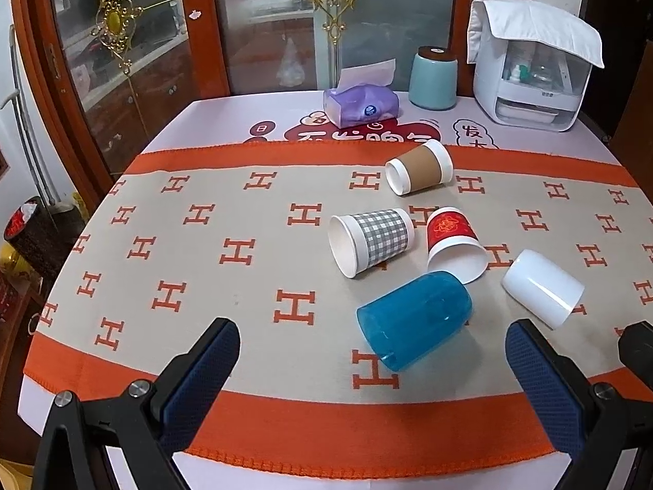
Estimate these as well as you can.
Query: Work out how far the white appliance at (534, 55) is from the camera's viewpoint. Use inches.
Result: 21.3 inches.
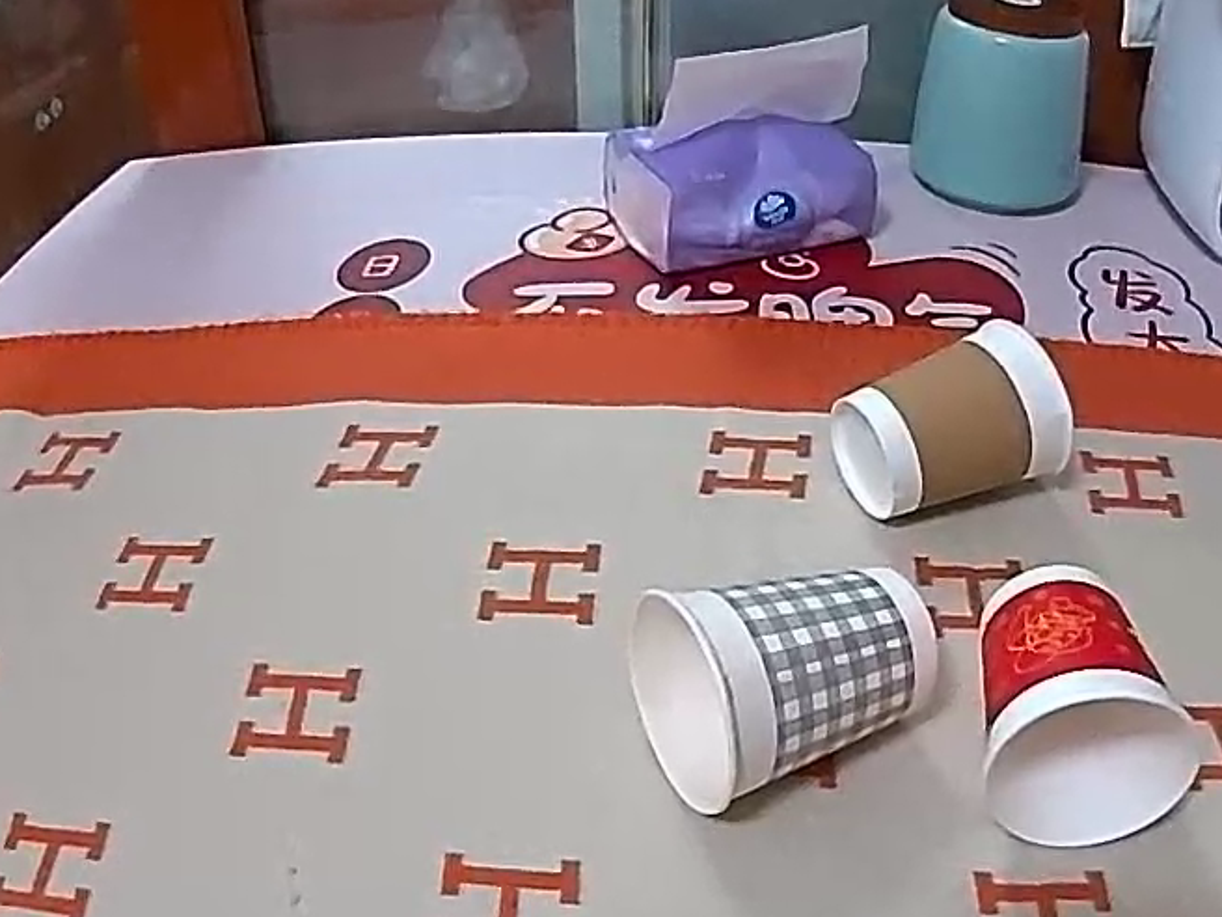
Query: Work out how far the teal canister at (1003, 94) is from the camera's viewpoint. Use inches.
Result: 24.9 inches.
